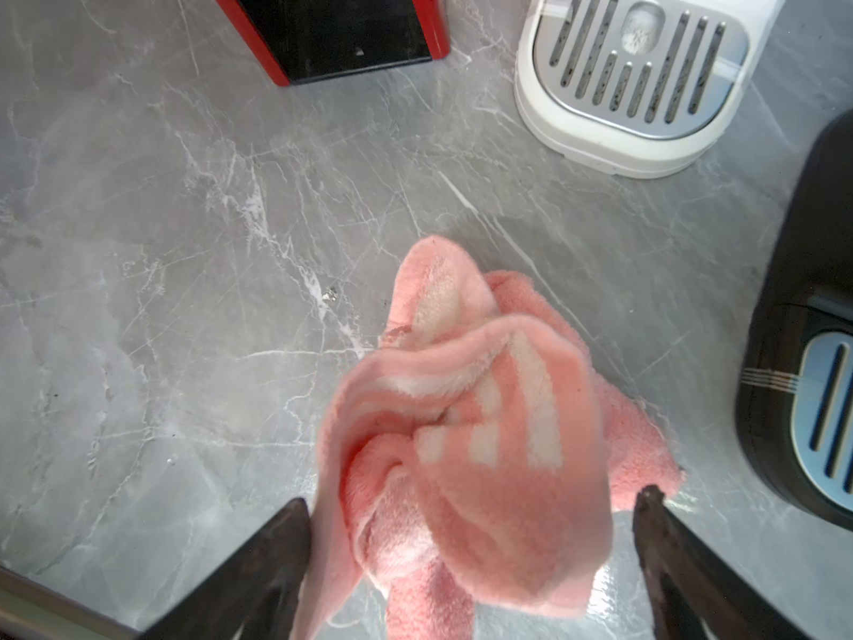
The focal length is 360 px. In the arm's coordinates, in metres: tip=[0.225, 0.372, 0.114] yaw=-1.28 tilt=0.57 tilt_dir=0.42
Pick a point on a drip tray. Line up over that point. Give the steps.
Drip tray: at (638, 63)
Spot straight below the gripper: (490, 432)
Gap right in the image ≈ 0.077 m
Gap up in the image ≈ 0.181 m
Image right, in the arm's axes = (cos(yaw), sin(yaw)) = (cos(-1.28), sin(-1.28)) = (0.287, -0.958)
Image up, in the arm's axes = (-sin(yaw), cos(yaw)) = (0.958, 0.287)
Move = gap right · image right + gap up · image up = 0.077 · (0.287, -0.958) + 0.181 · (0.958, 0.287) = (0.195, -0.022) m
Target = tip + move = (0.225, 0.372) + (0.195, -0.022) = (0.420, 0.350) m
Distance to move = √(0.195² + (-0.022)²) = 0.196 m
Lined up to begin with (within 0.02 m)? 0.196 ≥ 0.02, so no
